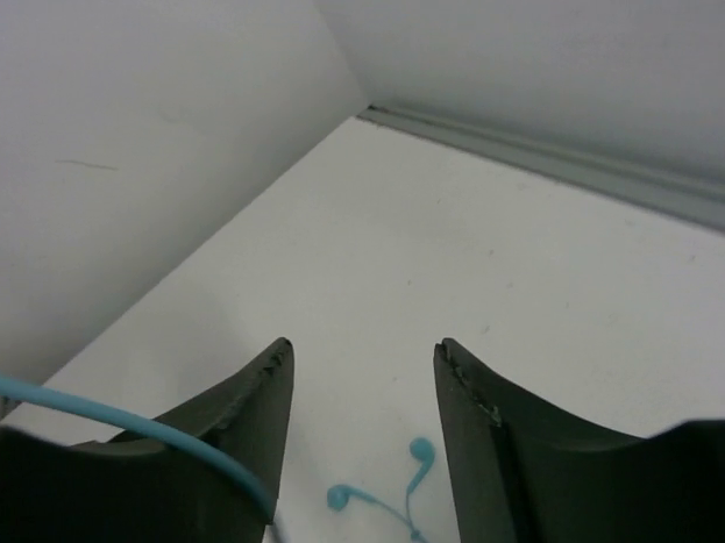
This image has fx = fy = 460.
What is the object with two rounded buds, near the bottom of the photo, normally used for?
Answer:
Listening to audio
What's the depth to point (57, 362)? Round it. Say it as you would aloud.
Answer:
seventy-six centimetres
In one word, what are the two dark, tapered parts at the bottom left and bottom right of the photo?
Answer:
Gripper
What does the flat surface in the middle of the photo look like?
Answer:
A plain white surface
